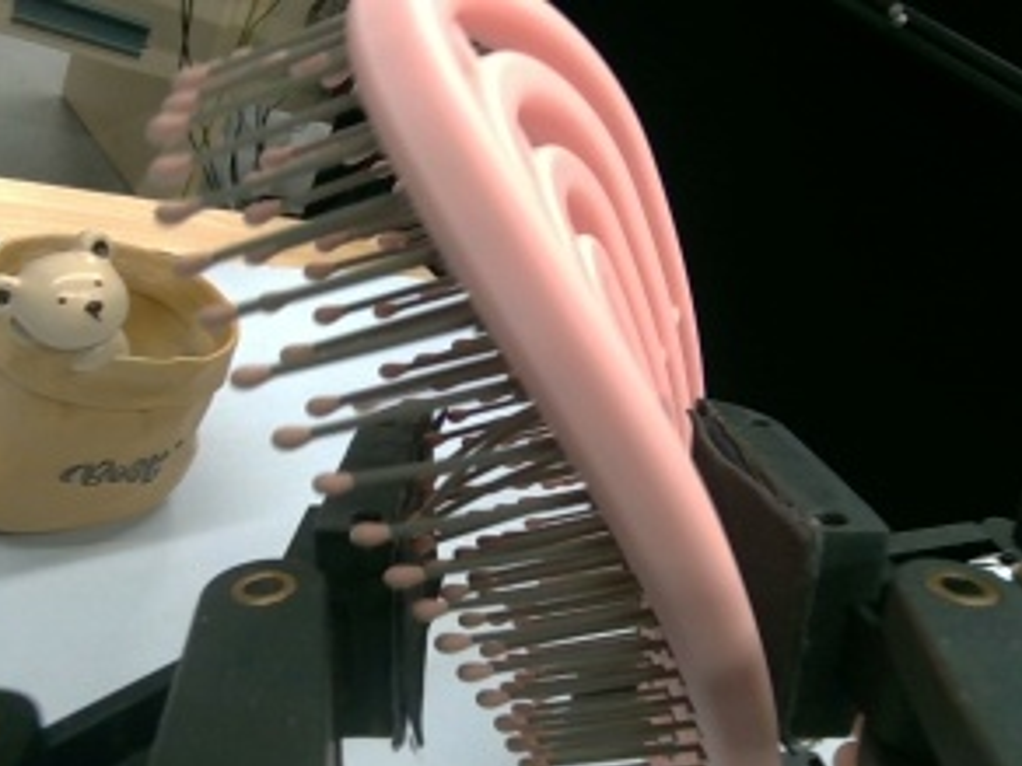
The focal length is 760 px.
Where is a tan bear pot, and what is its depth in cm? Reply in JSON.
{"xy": [57, 438], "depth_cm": 22.5}
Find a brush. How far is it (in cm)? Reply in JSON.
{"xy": [481, 222], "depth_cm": 5.9}
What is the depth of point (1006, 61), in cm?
81.5
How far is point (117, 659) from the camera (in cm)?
23.4
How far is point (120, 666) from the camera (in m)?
0.23
